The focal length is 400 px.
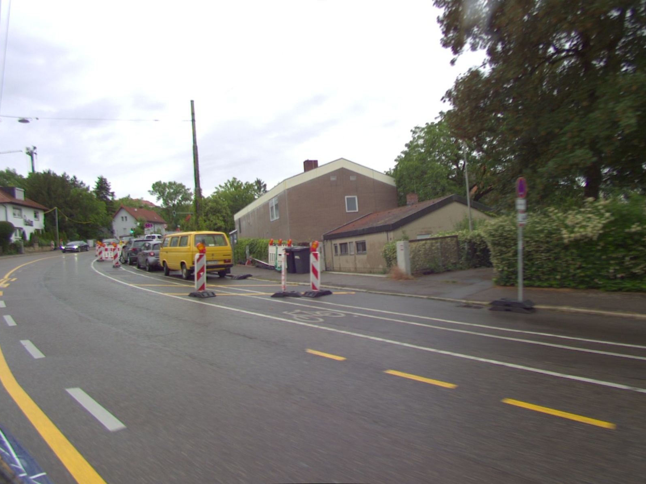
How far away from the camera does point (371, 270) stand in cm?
2825

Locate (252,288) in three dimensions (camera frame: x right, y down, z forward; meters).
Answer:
(-2.55, 1.64, 14.62)

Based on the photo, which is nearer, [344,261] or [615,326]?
[615,326]

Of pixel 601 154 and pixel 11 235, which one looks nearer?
pixel 601 154

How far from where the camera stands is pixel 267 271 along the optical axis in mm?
18990

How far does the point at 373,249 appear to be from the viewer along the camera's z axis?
91.1 feet

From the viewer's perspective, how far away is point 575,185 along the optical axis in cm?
1167

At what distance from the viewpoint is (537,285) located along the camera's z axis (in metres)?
10.2

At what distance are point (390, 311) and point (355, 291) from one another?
9.97ft

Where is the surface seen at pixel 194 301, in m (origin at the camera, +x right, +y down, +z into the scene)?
(-3.56, 1.59, 11.17)

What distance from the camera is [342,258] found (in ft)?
107

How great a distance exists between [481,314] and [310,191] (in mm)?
28290

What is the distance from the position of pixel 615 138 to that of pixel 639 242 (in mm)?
2305

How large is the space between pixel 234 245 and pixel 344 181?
18261 mm

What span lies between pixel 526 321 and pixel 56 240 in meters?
66.9

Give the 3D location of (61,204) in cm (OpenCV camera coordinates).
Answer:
(-4178, -589, 6440)

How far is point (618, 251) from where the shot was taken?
8.83 meters

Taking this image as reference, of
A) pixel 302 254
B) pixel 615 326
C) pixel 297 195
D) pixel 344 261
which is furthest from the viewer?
pixel 297 195

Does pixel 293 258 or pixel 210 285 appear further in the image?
pixel 293 258

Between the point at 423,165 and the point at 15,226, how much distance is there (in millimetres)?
53414

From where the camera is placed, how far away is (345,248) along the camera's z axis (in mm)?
32450

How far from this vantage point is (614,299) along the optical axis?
885 centimetres

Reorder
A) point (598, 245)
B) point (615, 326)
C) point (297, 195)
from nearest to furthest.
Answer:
point (615, 326) < point (598, 245) < point (297, 195)
